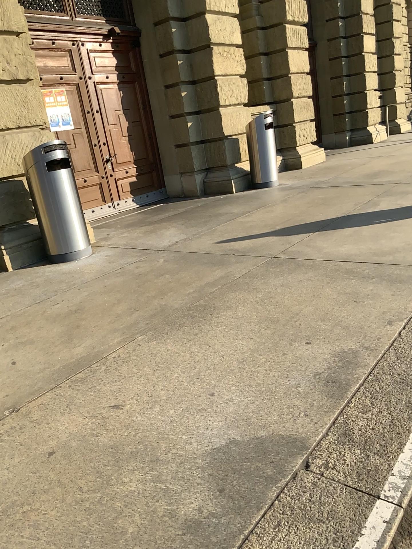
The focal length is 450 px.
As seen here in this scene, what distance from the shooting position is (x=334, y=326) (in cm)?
256

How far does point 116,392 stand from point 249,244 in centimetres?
247

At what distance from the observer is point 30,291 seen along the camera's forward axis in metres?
3.97

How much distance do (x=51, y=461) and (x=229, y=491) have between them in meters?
0.76

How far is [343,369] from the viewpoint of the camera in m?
2.14

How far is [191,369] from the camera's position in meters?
2.35

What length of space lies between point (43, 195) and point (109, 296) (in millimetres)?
1891

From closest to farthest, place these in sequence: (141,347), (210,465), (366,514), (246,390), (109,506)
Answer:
(366,514)
(109,506)
(210,465)
(246,390)
(141,347)

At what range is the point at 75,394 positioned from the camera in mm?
2295

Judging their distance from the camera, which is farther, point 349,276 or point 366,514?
point 349,276

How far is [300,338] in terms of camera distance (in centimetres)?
248

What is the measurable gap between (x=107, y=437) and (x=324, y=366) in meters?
1.05

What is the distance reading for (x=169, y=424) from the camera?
193 centimetres

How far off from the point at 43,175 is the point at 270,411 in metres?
3.86

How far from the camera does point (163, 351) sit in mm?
2578

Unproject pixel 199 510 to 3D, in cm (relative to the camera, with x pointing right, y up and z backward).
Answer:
(-2, -79, -148)

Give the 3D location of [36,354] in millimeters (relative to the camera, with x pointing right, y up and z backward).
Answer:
(-1040, -527, -2807)

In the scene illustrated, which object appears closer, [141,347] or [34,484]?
[34,484]

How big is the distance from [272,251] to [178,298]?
3.88 feet

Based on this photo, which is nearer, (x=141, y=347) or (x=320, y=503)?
(x=320, y=503)

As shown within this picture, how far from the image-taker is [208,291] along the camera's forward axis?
335cm

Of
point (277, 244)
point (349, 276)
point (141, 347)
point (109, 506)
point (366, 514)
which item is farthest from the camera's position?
point (277, 244)

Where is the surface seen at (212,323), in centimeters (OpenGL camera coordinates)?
(5, -34, -283)
